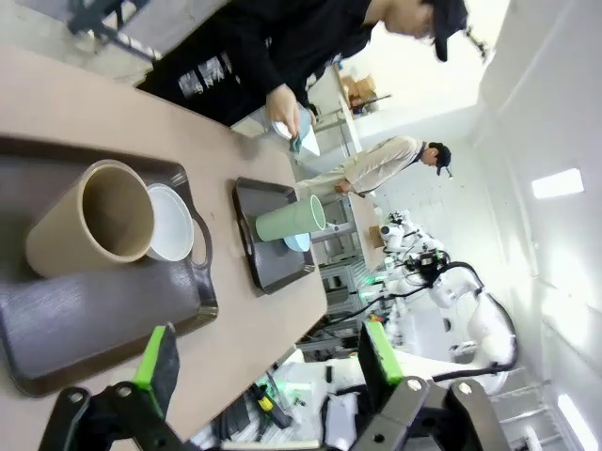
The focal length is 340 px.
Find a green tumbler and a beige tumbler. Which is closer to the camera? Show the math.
Green tumbler: at (302, 216), depth ≈ 78.1 cm
Beige tumbler: at (99, 225), depth ≈ 32.5 cm
Depths: 32.5 < 78.1
Closer: beige tumbler
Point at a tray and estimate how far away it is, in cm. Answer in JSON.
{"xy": [70, 326], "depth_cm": 33.4}
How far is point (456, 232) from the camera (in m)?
4.774
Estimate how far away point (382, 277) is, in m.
2.785
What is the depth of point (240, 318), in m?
0.685
